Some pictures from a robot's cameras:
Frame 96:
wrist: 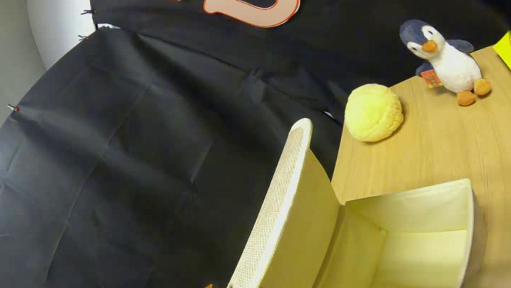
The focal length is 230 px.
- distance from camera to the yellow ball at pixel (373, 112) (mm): 524
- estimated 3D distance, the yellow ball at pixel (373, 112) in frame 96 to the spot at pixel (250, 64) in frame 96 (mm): 689
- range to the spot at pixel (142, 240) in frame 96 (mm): 694
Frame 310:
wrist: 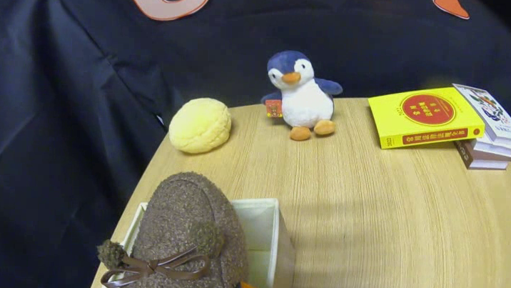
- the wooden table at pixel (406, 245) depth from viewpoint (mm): 295
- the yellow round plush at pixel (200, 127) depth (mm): 548
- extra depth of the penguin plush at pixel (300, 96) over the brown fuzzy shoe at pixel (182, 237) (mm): 391
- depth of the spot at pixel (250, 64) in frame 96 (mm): 1045
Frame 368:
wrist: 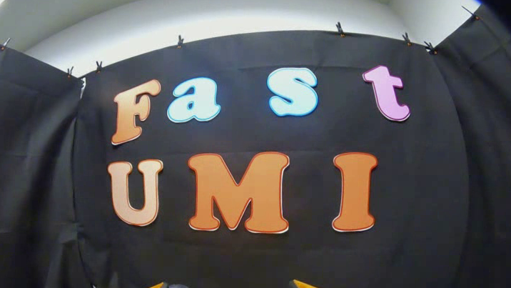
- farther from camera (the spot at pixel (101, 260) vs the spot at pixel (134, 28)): spot at pixel (134, 28)
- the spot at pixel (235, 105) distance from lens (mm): 934
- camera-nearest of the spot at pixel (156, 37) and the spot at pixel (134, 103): spot at pixel (134, 103)
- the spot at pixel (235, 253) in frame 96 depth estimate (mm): 816
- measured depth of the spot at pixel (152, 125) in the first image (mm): 884
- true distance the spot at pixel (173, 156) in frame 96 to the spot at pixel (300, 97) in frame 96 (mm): 641
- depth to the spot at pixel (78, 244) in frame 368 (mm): 842
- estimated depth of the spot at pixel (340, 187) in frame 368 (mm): 778
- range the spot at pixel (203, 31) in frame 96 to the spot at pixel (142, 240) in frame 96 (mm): 1013
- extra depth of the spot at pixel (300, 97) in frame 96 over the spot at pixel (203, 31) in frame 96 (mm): 160
